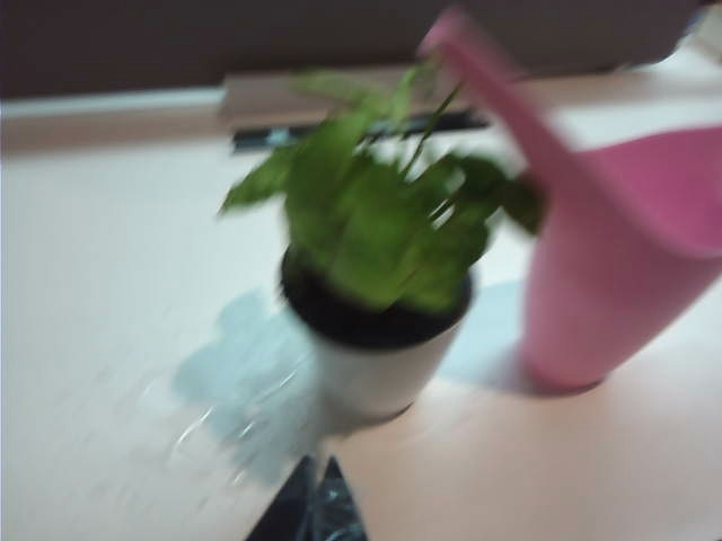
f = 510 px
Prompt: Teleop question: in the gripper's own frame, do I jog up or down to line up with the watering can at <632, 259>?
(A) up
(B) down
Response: B

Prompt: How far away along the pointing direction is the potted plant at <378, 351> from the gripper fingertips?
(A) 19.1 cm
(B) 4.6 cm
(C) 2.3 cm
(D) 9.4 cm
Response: A

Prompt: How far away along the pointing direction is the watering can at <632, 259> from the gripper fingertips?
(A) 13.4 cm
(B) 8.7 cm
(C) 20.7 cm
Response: C

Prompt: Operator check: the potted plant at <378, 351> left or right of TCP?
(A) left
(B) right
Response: B

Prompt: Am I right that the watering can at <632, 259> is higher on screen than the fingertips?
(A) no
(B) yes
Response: B

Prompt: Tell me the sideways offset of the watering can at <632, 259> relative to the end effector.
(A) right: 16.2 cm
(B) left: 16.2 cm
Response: A

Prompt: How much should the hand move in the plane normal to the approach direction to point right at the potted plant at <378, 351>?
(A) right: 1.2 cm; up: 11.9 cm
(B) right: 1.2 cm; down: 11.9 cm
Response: B

